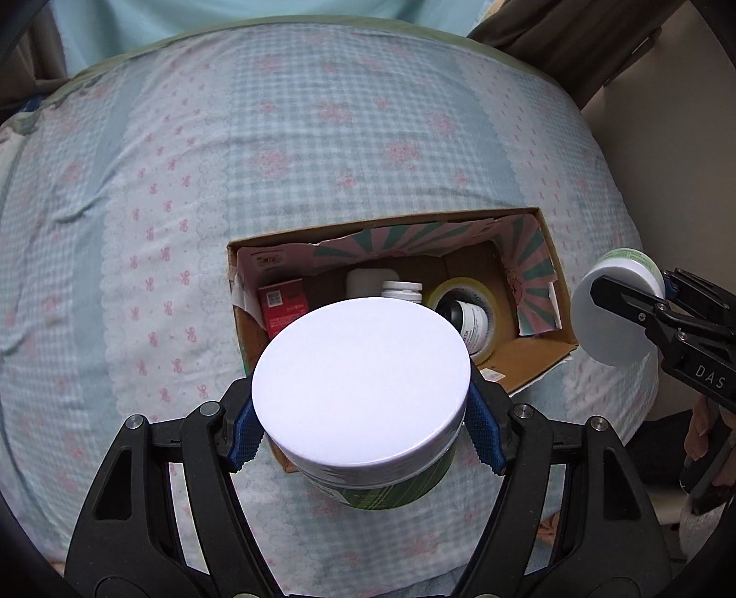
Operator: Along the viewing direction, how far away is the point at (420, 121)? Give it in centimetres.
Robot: 37 cm or so.
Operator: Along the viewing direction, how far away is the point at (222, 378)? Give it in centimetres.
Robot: 25 cm or so.
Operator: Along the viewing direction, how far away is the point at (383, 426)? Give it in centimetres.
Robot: 7 cm or so.
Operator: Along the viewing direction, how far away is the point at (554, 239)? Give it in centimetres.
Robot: 40 cm or so.
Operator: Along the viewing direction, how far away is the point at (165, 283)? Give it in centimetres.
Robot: 25 cm or so.
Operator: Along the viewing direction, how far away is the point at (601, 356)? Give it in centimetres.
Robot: 15 cm or so.
